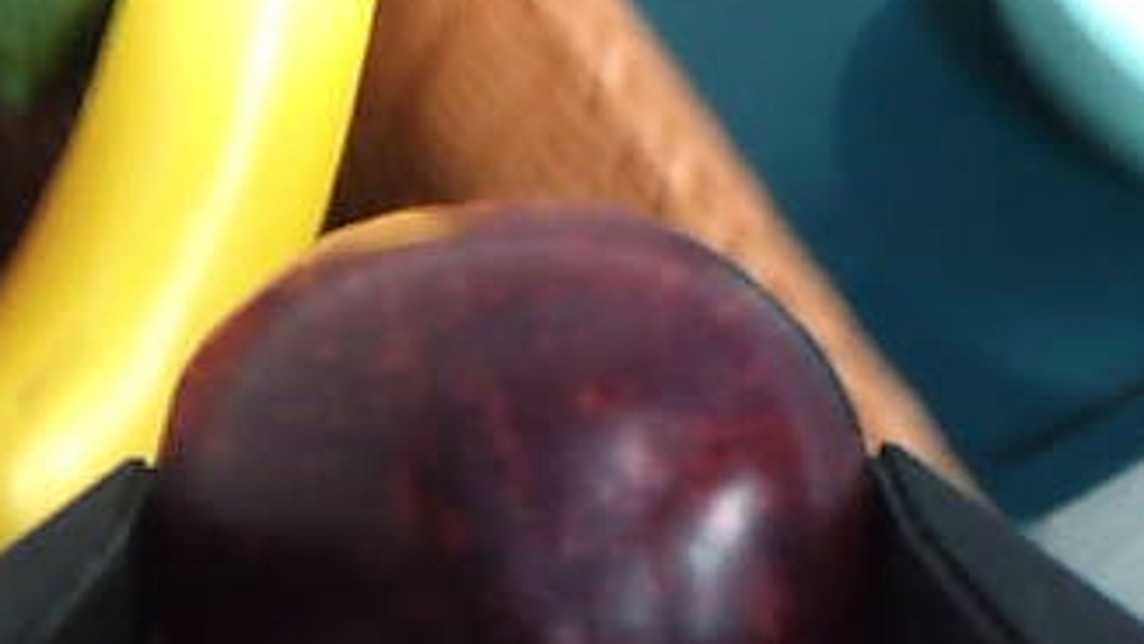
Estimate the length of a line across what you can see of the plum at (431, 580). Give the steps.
Physical span ≈ 4.9 cm
Edges: (156, 585), (873, 572)
Span in pixels = √((873 - 156)² + (585 - 572)²) = 717 px
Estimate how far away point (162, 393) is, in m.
0.237
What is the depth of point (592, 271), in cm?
11.0
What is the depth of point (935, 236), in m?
0.312
